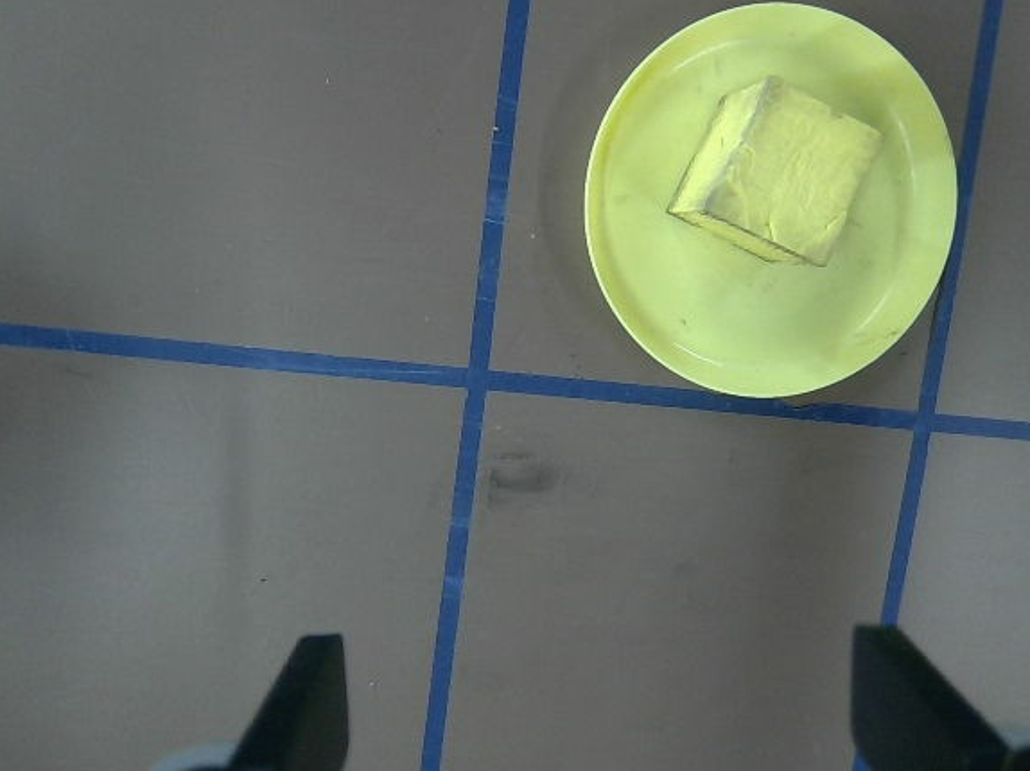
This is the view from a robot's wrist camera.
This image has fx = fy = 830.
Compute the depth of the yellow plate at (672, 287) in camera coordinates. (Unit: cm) approximately 40.6 centimetres
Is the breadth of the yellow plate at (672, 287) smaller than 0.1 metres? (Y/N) N
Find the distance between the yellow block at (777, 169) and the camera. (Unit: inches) approximately 13.6 inches
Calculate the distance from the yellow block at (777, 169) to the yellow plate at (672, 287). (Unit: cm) approximately 8.3 centimetres
